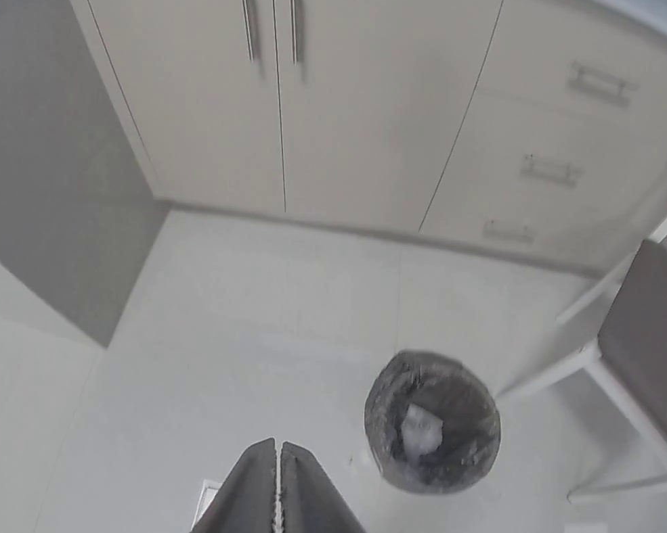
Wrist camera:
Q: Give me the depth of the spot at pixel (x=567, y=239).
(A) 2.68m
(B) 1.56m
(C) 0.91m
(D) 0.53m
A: C
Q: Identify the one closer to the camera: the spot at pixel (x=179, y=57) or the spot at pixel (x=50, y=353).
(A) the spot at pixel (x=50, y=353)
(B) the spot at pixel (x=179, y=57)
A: B
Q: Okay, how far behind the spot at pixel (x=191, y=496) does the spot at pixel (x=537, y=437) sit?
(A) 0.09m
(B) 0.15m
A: B
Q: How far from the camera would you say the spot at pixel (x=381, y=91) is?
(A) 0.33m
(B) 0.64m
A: B
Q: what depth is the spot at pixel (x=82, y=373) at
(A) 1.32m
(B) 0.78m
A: B
